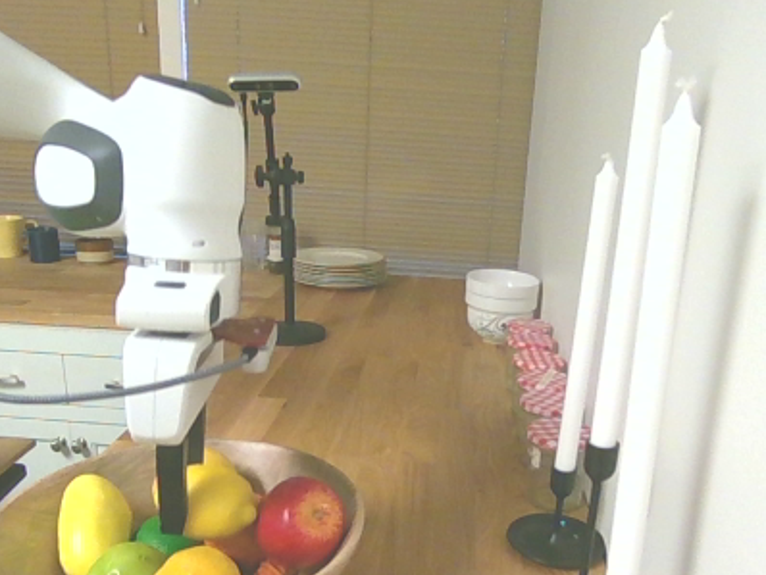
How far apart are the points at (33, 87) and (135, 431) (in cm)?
38.0
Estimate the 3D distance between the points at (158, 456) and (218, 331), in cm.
10.7
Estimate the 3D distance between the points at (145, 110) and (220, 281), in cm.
13.0
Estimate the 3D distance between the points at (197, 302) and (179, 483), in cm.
15.7
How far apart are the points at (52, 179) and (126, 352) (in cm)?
16.2
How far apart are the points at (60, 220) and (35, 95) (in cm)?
19.3
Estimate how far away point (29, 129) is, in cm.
71.0
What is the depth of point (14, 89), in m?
0.68
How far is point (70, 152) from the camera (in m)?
0.55
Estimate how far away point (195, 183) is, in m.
0.54
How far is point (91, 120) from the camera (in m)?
0.56
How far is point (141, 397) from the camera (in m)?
0.51
